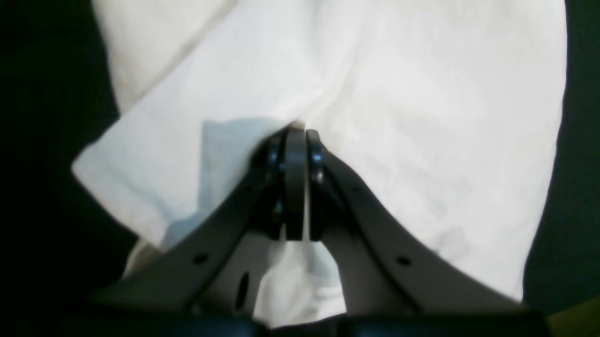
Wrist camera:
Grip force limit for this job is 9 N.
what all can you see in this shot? A crumpled white cloth on a dark surface, black gripper fingers, and a bit of something yellowish-green at the lower right edge.
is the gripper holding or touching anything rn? The fingertips are right at the white cloth and look to be touching it, but I can't tell if they have a grip on it.
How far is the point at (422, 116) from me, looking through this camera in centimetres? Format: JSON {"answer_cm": 14.3}
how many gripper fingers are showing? There are two gripper fingers showing.
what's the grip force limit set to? 9 N
